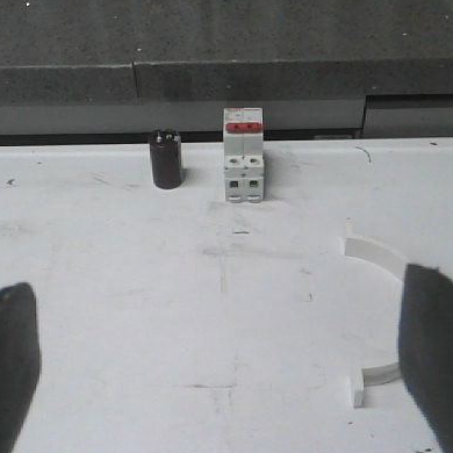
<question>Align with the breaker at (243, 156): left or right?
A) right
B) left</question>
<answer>A</answer>
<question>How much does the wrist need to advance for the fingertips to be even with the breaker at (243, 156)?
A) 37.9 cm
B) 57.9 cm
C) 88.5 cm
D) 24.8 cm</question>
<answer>A</answer>
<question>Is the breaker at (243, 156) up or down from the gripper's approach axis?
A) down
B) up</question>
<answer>A</answer>
